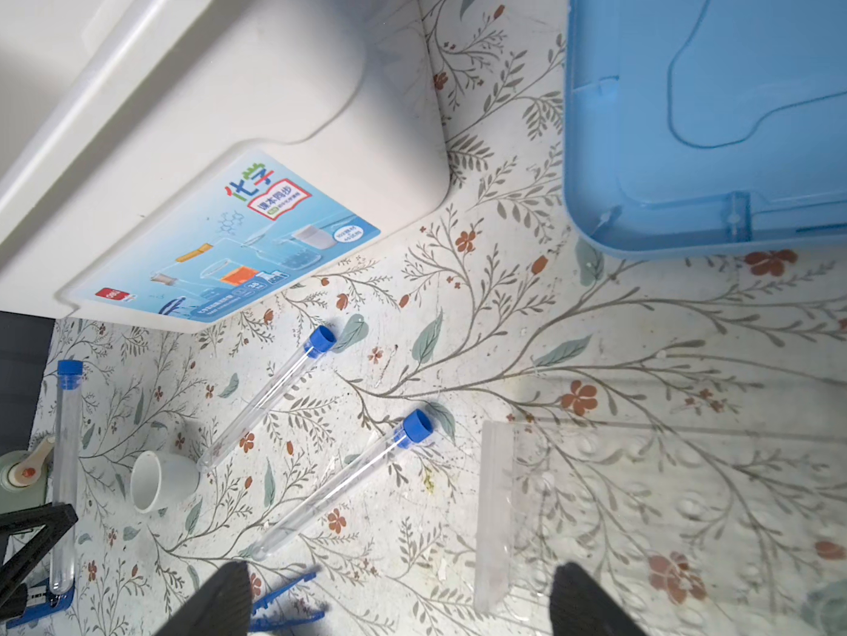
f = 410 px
1. The white cup — how wide is it in reality? Answer in cm. Leave out the unit.
5.3
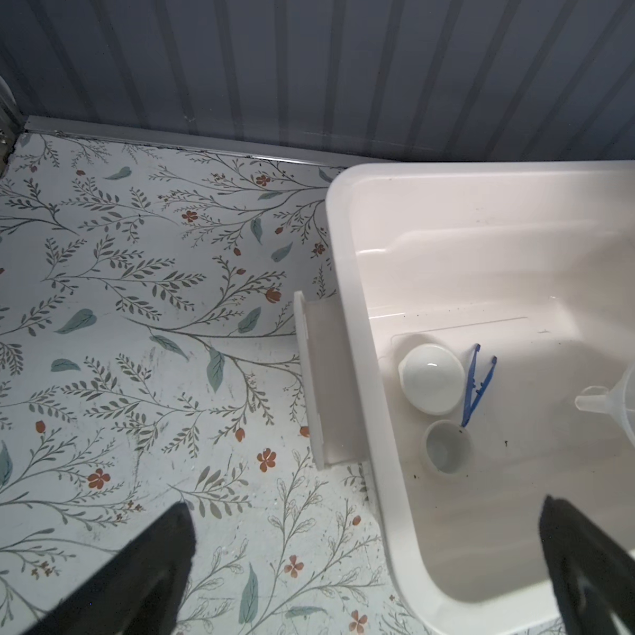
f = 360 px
2. The small white dish at (x=433, y=375) — how wide is it in reality? Answer in cm. Leave out the unit.
6.3
